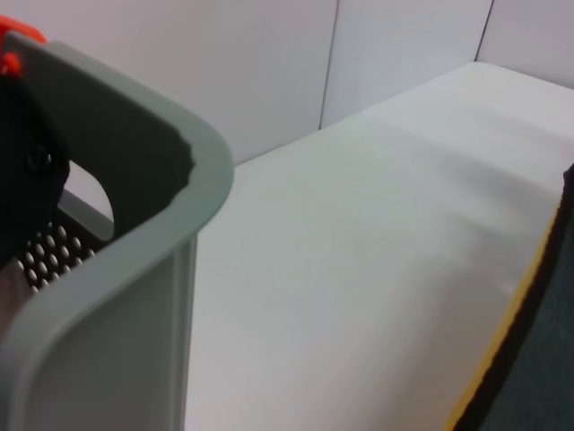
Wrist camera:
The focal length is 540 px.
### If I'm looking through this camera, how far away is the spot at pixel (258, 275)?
0.384 m

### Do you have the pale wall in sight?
yes

